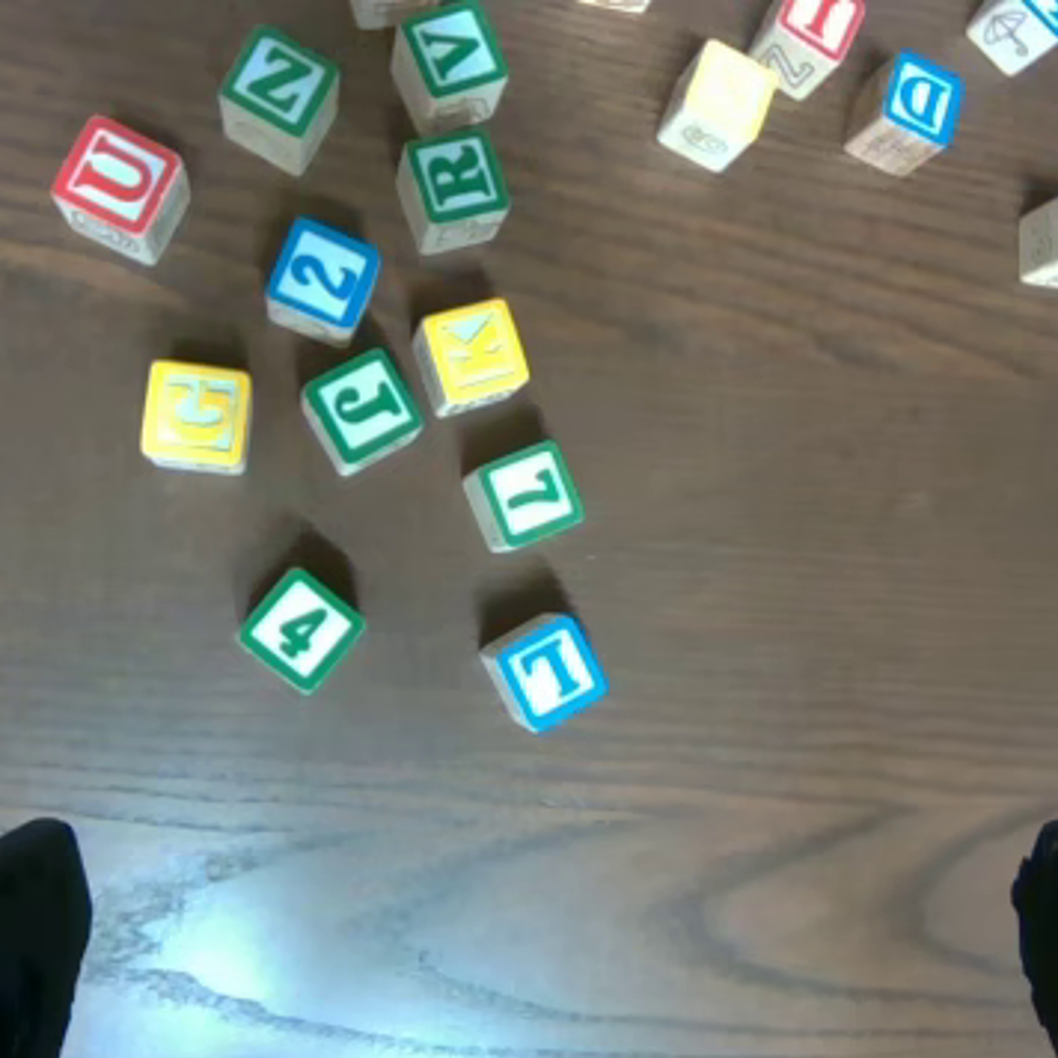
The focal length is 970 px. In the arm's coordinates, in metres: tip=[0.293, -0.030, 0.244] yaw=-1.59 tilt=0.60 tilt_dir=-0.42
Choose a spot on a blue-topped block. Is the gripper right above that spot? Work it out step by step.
Blue-topped block: pixel (331, 263)
Where the gripper would land: (351, 691)
Error right in the image: about -0.014 m
Error up in the image: about 0.141 m
Image right, in the arm's axes = (cos(yaw), sin(yaw)) = (cos(-1.59), sin(-1.59)) = (-0.019, -1.000)
Image up, in the arm's axes = (-sin(yaw), cos(yaw)) = (1.000, -0.019)
Move = error right * image right + error up * image up = -0.014 * (-0.019, -1.000) + 0.141 * (1.000, -0.019) = (0.141, 0.011) m
New position = tip + move = (0.293, -0.030) + (0.141, 0.011) = (0.434, -0.019) m
Length of the move = sqrt(0.141^2 + 0.011^2) = 0.141 m
Lined up (within 0.02 m)? 0.141 >= 0.02, so no
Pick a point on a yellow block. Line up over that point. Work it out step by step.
Yellow block: pixel (197, 411)
Where the gripper would land: (351, 691)
Error right in the image: about -0.053 m
Error up in the image: about 0.090 m
Image right, in the arm's axes = (cos(yaw), sin(yaw)) = (cos(-1.59), sin(-1.59)) = (-0.019, -1.000)
Image up, in the arm's axes = (-sin(yaw), cos(yaw)) = (1.000, -0.019)
Move = error right * image right + error up * image up = -0.053 * (-0.019, -1.000) + 0.090 * (1.000, -0.019) = (0.091, 0.051) m
New position = tip + move = (0.293, -0.030) + (0.091, 0.051) = (0.384, 0.021) m
Length of the move = sqrt(0.091^2 + 0.051^2) = 0.104 m
Lined up to begin with (within 0.02 m)? 0.104 >= 0.02, so no
